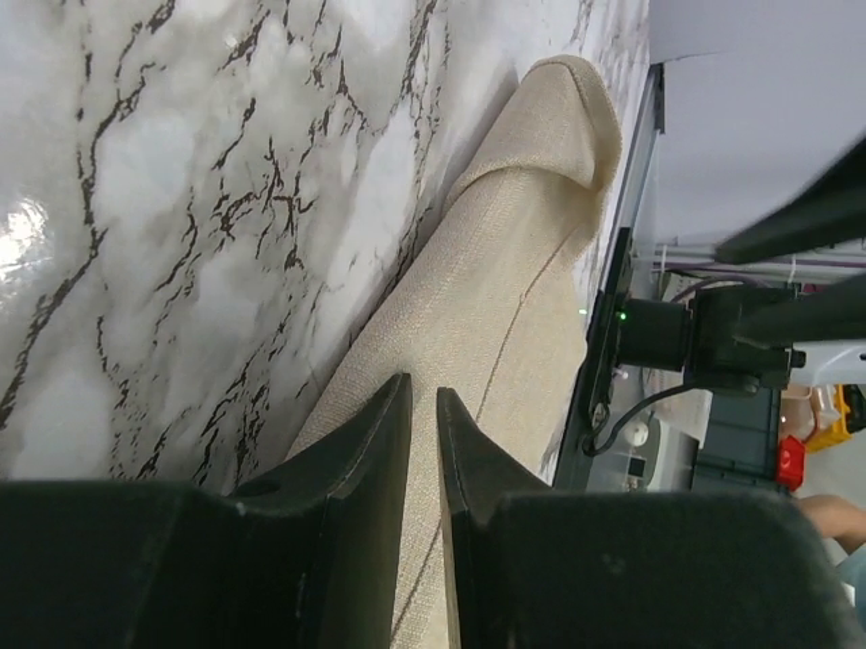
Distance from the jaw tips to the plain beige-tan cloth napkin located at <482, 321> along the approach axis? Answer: Roughly 0.042 metres ahead of the tips.
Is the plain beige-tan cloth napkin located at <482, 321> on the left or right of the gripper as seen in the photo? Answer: Right, as far as I can tell.
